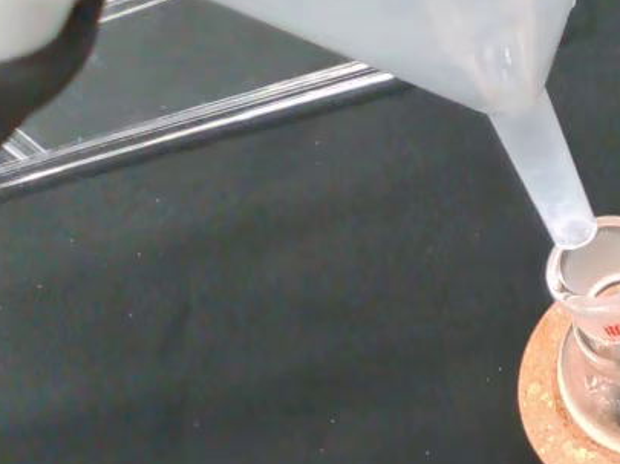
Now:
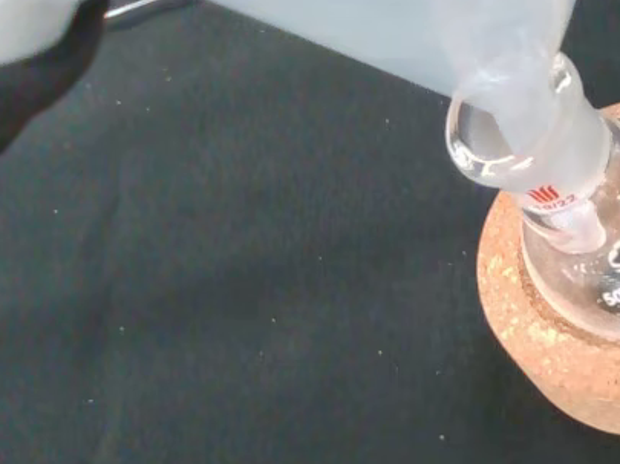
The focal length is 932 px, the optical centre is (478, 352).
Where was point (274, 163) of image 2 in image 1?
[331, 281]
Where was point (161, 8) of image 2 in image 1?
[226, 134]
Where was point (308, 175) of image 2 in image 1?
[361, 293]
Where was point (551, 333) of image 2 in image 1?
[582, 451]
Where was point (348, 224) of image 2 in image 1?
[397, 338]
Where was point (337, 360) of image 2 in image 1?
[390, 458]
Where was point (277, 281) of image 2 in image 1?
[335, 386]
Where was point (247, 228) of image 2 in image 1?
[307, 338]
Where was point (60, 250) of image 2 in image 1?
[136, 350]
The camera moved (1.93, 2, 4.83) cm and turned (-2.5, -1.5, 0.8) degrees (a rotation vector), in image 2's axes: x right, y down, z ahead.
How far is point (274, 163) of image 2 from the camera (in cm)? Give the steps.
Same point in image 1: (331, 281)
Lens distortion: small
With the camera's turn undone = (331, 281) rotated by (2.5, 1.5, -0.8) degrees = (354, 242)
Parallax in x = 354 - 274 = 80 px
Pixels from centre = 354 - 478 = -124 px
Depth = (focal length × move right - pixels from centre × move ahead) / parallax = (932 × 1.93 - (-124) × 4.83) / 80 = (1798.76 - (-598.92)) / 80 = 2397.68 / 80 = 30.0 cm
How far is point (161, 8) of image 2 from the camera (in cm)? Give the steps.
Same point in image 1: (226, 134)
Lens distortion: small
With the camera's turn undone = (226, 134) rotated by (2.5, 1.5, -0.8) degrees = (246, 96)
Parallax in y = 96 - 8 = 88 px
Pixels from centre = 96 - 352 = -256 px
Depth = (focal length × move down - pixels from centre × move ahead) / parallax = (932 × 2 - (-256) × 4.83) / 88 = (1864 - (-1236.48)) / 88 = 3100.48 / 88 = 35.2 cm
